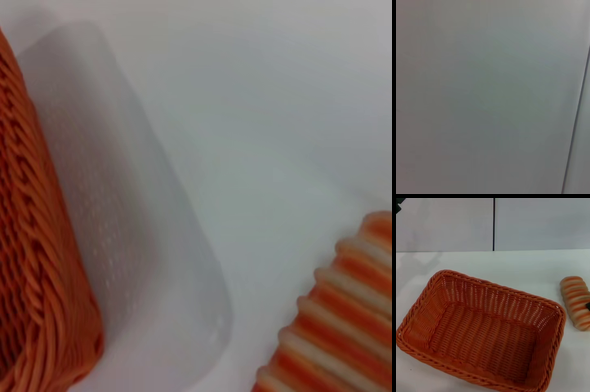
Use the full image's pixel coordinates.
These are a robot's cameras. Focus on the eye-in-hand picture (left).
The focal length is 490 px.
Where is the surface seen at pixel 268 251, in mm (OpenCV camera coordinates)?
(38, 29, 253)

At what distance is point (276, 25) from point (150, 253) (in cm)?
16.3

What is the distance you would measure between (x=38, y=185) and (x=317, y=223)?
0.134 metres

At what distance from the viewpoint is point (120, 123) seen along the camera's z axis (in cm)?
33.1

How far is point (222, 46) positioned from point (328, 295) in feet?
0.605

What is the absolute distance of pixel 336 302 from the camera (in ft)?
0.679

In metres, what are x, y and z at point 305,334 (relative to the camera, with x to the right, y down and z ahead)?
(0.047, 0.059, 0.209)

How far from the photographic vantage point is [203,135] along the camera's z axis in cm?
30.0

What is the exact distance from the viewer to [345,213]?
0.245m

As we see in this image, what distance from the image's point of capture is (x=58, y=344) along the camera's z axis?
18.0cm

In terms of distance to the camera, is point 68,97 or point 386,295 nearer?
point 386,295

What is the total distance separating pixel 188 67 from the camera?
0.328 metres

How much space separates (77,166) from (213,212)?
0.107 m

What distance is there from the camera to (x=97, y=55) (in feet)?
1.207

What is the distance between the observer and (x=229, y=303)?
0.251 metres

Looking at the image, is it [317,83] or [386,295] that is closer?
[386,295]
